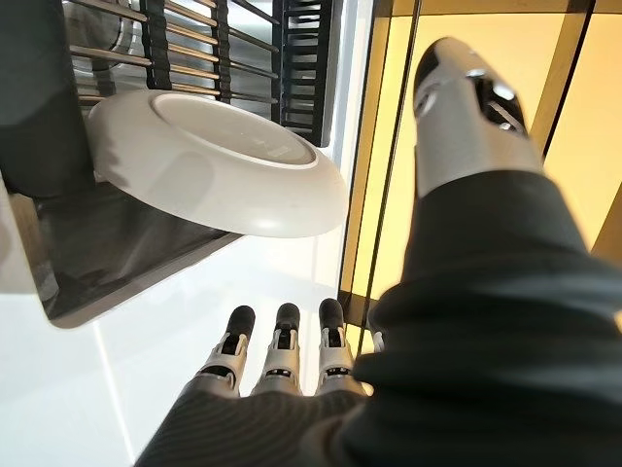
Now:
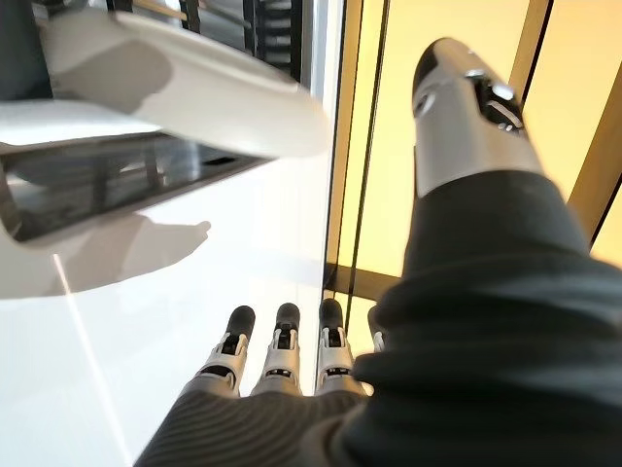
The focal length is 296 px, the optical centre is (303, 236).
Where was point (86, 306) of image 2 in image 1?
[125, 351]
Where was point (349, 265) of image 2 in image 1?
[363, 294]
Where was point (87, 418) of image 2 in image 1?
[117, 452]
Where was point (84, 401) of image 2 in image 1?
[115, 436]
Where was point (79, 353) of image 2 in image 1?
[115, 393]
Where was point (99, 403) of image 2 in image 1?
[127, 437]
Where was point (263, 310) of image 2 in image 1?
hidden
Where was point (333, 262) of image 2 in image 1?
[347, 290]
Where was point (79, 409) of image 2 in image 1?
[111, 444]
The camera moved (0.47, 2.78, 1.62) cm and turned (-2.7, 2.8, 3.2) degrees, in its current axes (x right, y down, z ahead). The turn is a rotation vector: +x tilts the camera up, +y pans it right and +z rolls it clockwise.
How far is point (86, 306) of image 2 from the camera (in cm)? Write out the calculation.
Same point in image 1: (125, 351)
Lens distortion: small
With the camera's turn undone = (125, 351) rotated by (2.7, -2.8, -3.2) degrees = (115, 349)
Parallax in y = 349 - 306 = 43 px
Pixels from centre = 349 - 236 = 113 px
Depth = (focal length · move down - pixels from centre · move ahead) / parallax = (296 · 2.78 - 113 · 1.62) / 43 = (822.88 - 183.06) / 43 = 639.82 / 43 = 14.9 cm
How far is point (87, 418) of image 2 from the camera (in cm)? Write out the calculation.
Same point in image 1: (117, 452)
Lens distortion: small
With the camera's turn undone = (117, 452) rotated by (2.7, -2.8, -3.2) degrees = (115, 448)
Parallax in y = 448 - 418 = 30 px
Pixels from centre = 448 - 236 = 212 px
Depth = (focal length · move down - pixels from centre · move ahead) / parallax = (296 · 2.78 - 212 · 1.62) / 30 = (822.88 - 343.44) / 30 = 479.44 / 30 = 16.0 cm
